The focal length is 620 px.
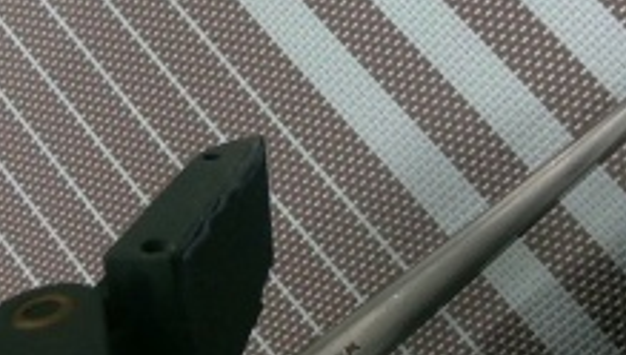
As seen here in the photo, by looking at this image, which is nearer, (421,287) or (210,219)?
(210,219)

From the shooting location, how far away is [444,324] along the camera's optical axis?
135mm

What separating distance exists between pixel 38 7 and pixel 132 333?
0.12 meters

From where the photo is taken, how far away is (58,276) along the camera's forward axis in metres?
0.17

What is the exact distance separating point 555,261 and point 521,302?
0.01m

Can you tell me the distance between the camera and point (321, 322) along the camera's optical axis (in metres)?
0.15

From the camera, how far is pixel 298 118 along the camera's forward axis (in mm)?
144

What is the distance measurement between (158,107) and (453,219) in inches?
2.98

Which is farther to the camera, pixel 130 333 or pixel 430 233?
pixel 430 233

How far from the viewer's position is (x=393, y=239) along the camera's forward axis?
0.455 feet

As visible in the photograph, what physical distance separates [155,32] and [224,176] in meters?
0.08

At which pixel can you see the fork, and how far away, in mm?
(550,187), 122 mm

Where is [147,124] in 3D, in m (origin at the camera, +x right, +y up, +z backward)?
(-0.039, 0.013, -0.158)

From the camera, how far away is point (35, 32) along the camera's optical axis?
168 mm

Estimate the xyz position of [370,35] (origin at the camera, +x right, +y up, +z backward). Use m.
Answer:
(0.013, 0.032, -0.137)

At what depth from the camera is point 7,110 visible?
0.17m

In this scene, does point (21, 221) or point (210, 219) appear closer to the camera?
point (210, 219)

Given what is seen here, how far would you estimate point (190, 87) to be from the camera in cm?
15.3
